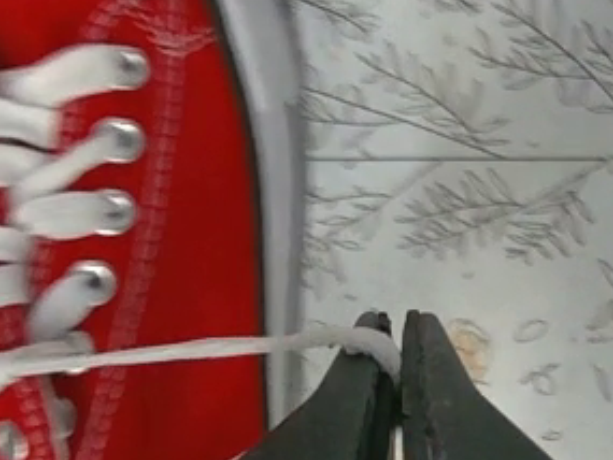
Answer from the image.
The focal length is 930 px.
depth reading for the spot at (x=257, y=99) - 21.5 cm
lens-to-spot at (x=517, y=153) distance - 22.0 cm
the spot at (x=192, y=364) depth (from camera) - 21.7 cm
